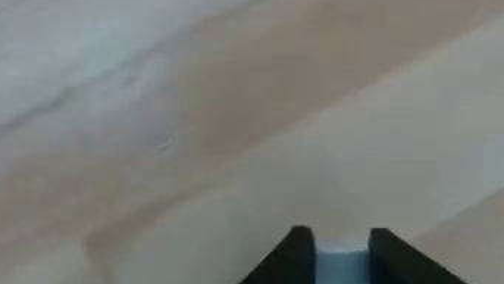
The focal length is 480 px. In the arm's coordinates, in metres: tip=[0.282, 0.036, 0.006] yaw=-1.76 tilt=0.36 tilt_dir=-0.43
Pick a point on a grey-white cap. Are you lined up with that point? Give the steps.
Grey-white cap: at (343, 272)
Going straight down, the gripper lands at: (341, 245)
Offset right in the picture ≈ 0.000 m
Offset up in the picture ≈ -0.005 m
Picture right, in the arm's axes = (cos(yaw), sin(yaw)) = (cos(-1.76), sin(-1.76)) = (-0.188, -0.982)
Picture up, in the arm's axes = (-sin(yaw), cos(yaw)) = (0.982, -0.188)
Move = offset right * picture right + offset up * picture up = 0.000 * (-0.188, -0.982) + (-0.005) * (0.982, -0.188) = (-0.005, 0.001) m
Target = tip + move = (0.282, 0.036) + (-0.005, 0.001) = (0.277, 0.037) m
Length of the move = sqrt((-0.005)^2 + 0.001^2) = 0.005 m
Lined up (within 0.02 m)? 0.005 < 0.02, so yes
